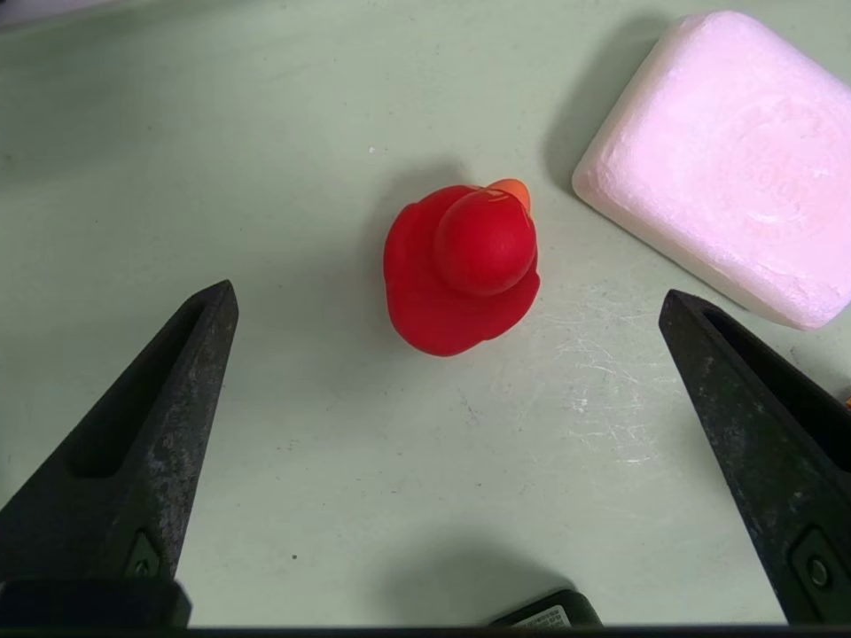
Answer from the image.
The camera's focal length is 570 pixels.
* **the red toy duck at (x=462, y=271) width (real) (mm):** 43
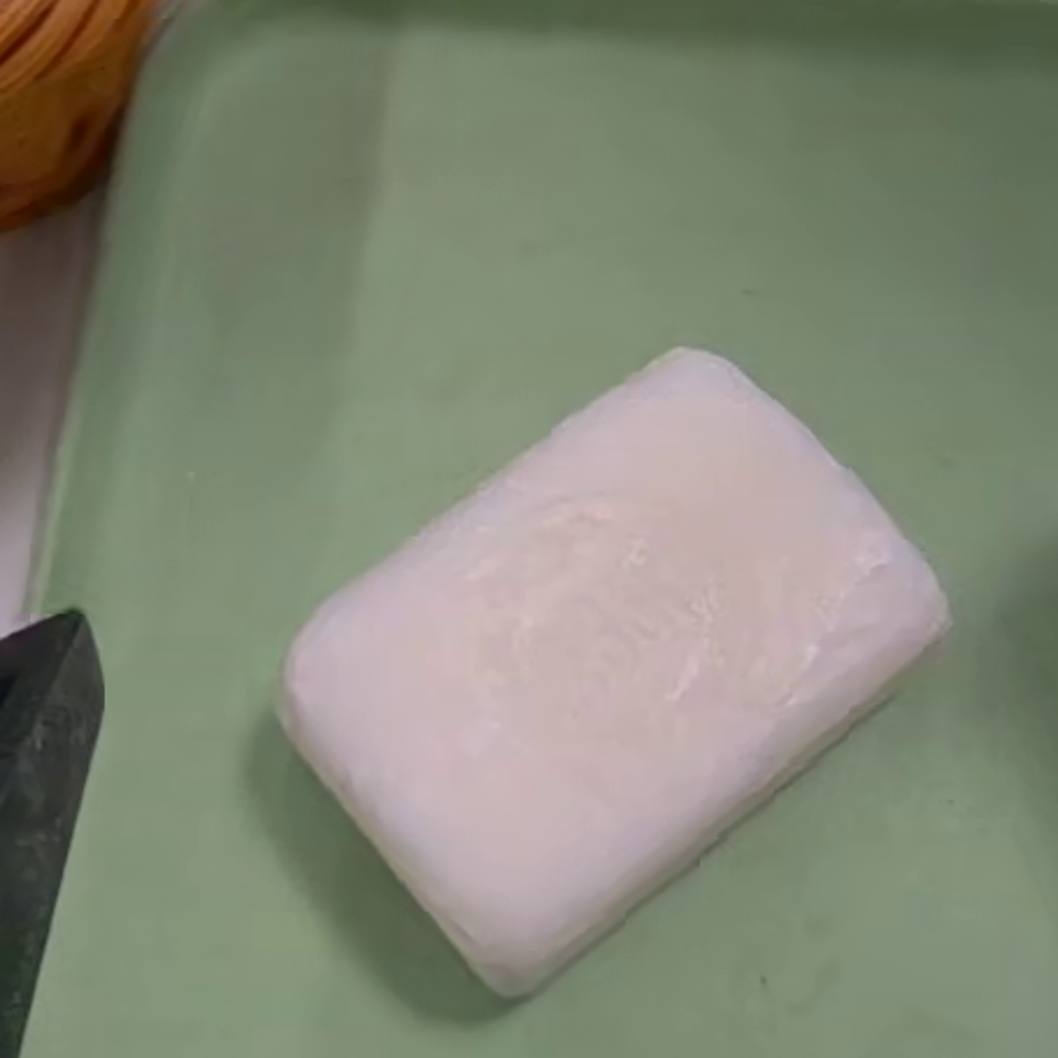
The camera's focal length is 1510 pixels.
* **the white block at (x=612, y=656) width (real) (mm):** 60
